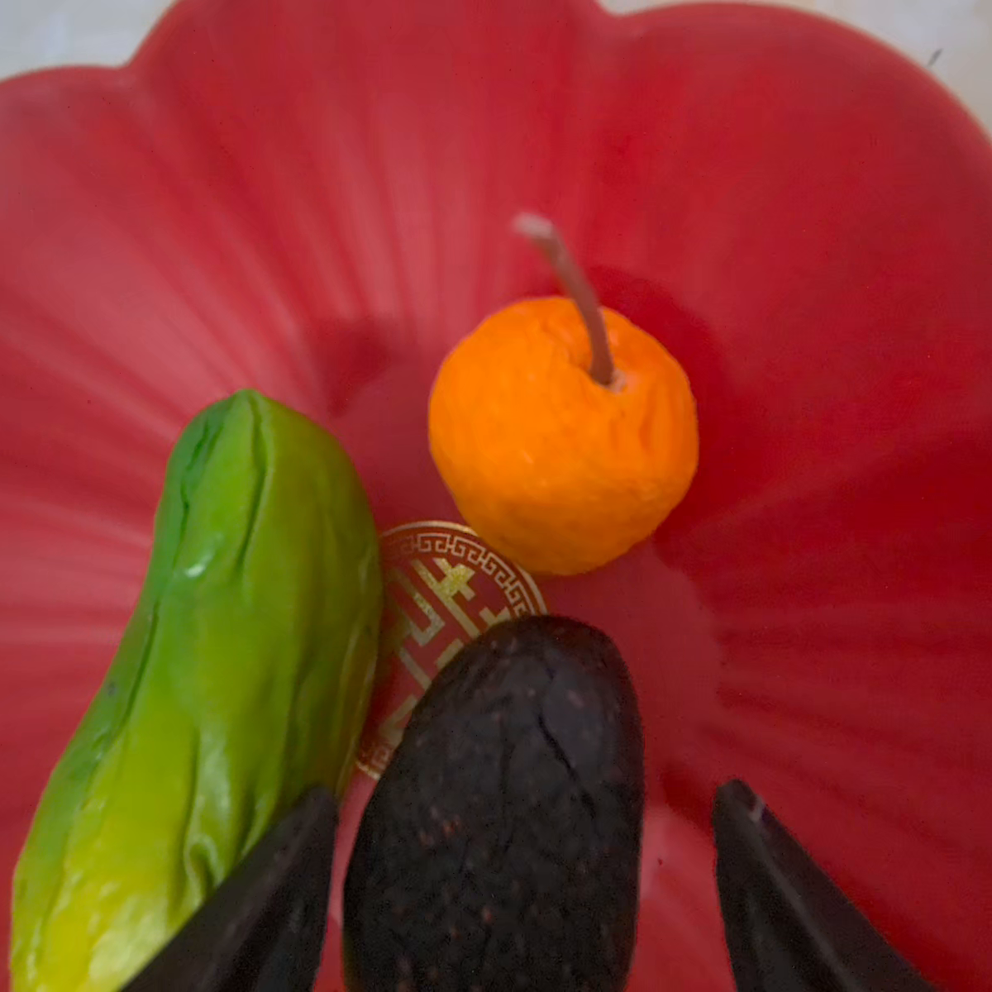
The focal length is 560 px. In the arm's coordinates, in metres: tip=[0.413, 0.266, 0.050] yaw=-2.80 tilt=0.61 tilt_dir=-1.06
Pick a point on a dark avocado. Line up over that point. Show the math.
Dark avocado: at (493, 870)
Spot straight below the gripper: (513, 813)
Error right in the picture ≈ 0.000 m
Error up in the picture ≈ -0.001 m
Picture right, in the arm's axes = (cos(yaw), sin(yaw)) = (cos(-2.80), sin(-2.80)) = (-0.942, -0.335)
Picture up, in the arm's axes = (-sin(yaw), cos(yaw)) = (0.335, -0.942)
Move = error right * picture right + error up * picture up = 0.000 * (-0.942, -0.335) + (-0.001) * (0.335, -0.942) = (0.000, 0.001) m
Target = tip + move = (0.413, 0.266) + (0.000, 0.001) = (0.413, 0.267) m
Length of the move = sqrt(0.000^2 + 0.001^2) = 0.001 m
Lined up already (within 0.02 m)? 0.001 < 0.02, so yes
